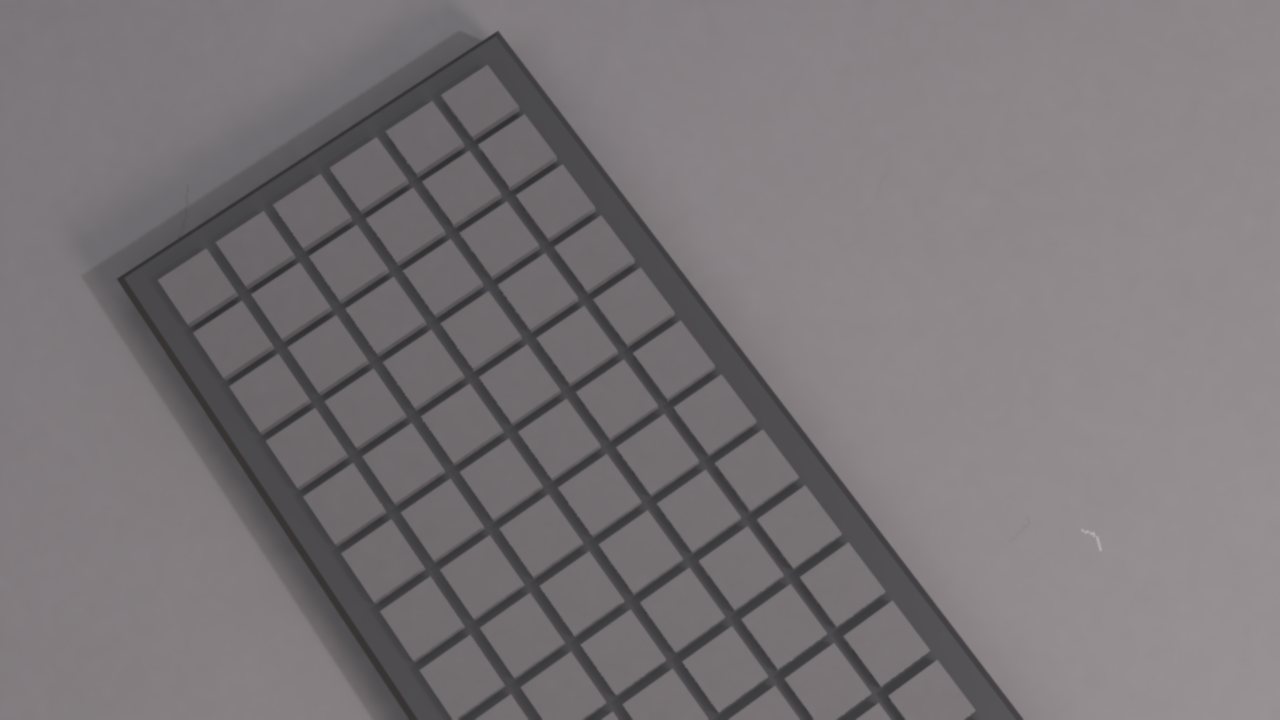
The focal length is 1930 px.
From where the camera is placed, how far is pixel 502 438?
524 millimetres

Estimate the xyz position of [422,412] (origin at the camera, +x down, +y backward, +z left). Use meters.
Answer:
(0.014, -0.527, 0.059)

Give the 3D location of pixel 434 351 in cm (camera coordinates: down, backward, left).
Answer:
(-0.2, -52.9, 5.6)

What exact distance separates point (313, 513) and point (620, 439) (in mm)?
85

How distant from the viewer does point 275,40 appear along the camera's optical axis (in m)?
0.58

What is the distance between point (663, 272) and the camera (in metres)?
0.54

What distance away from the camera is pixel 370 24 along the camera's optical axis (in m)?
0.58

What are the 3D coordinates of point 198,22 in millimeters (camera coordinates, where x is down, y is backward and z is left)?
(-101, -579, 132)

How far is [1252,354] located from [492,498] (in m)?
0.21

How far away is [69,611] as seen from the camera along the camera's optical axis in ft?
1.73

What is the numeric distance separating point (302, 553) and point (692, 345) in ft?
0.39

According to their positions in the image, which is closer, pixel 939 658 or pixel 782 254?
pixel 939 658

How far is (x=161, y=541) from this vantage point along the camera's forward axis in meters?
0.53

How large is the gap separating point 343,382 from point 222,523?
0.05 meters

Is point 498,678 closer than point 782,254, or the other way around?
point 498,678

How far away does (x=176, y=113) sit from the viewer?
0.57 metres

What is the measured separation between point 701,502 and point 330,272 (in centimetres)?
12.2

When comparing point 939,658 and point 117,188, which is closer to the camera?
point 939,658

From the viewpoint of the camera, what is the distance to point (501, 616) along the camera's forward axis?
507 mm

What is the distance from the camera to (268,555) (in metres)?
0.53
